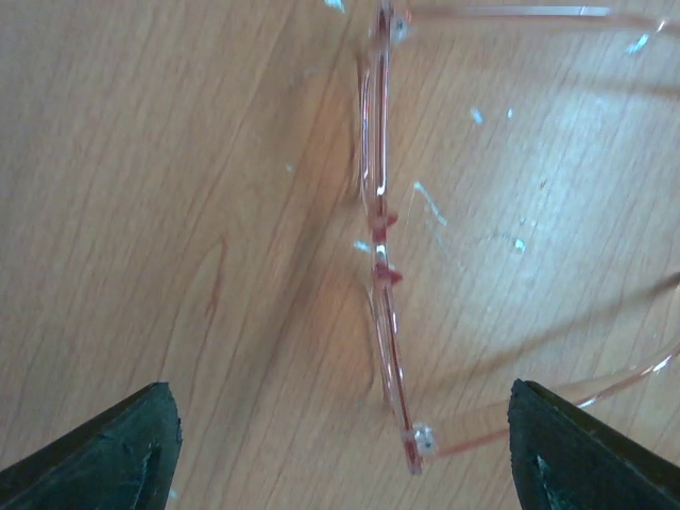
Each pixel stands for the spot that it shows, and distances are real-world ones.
Now find how far the spot at (23, 322) is from the spot at (513, 85). No need to be exact.

about 21 centimetres

Checking: how far is the spot at (632, 238) from the spot at (338, 449)? No need to be exact.

about 15 centimetres

Is the spot at (338, 449) further away from the camera than the spot at (184, 45)?

yes

